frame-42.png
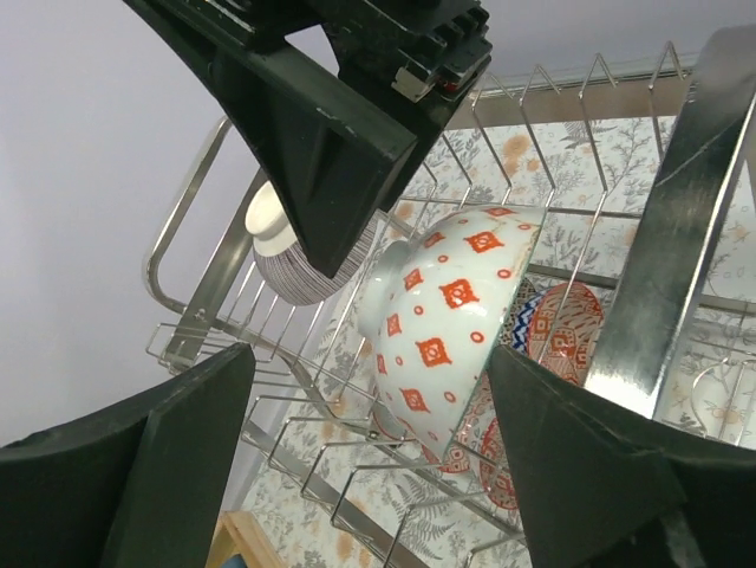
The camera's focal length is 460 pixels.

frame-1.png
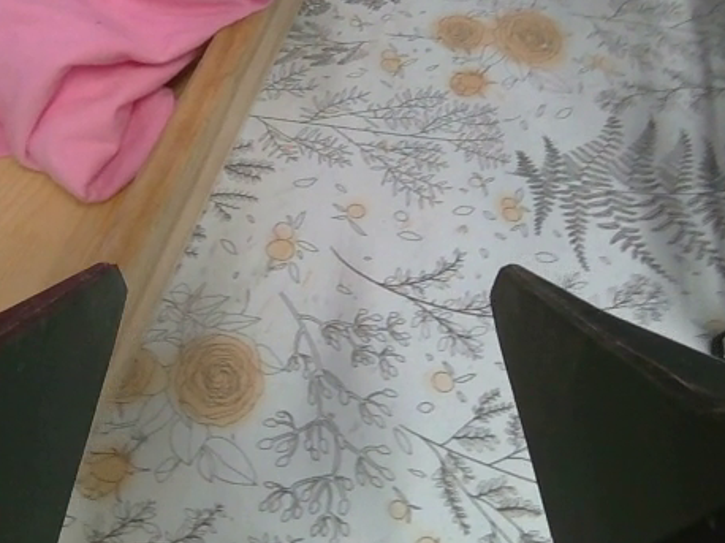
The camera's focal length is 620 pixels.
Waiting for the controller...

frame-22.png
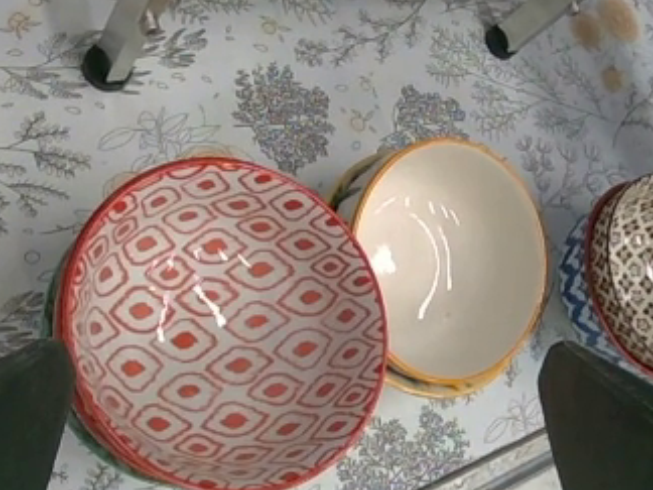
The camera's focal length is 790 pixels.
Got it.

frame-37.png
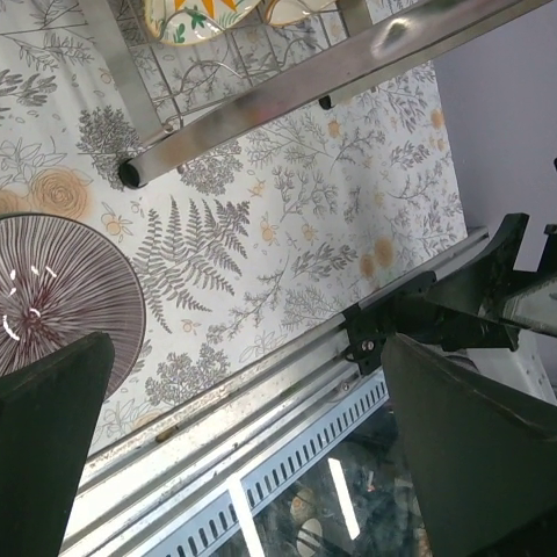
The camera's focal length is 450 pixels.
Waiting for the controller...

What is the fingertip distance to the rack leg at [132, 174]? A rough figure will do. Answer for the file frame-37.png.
24 cm
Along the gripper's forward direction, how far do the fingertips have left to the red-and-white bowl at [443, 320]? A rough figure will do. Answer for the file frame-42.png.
1 cm
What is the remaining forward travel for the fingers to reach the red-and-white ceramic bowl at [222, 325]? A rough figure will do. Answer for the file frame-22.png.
10 cm
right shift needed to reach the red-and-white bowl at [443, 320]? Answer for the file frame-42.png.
yep
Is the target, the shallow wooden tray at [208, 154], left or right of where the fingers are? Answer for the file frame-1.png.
left
